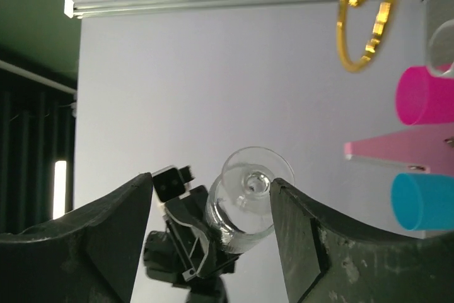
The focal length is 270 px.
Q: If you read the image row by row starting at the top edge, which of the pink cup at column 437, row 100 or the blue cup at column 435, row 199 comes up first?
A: the pink cup
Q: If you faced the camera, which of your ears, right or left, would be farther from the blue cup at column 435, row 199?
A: right
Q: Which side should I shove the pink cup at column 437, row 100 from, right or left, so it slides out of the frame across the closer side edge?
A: left
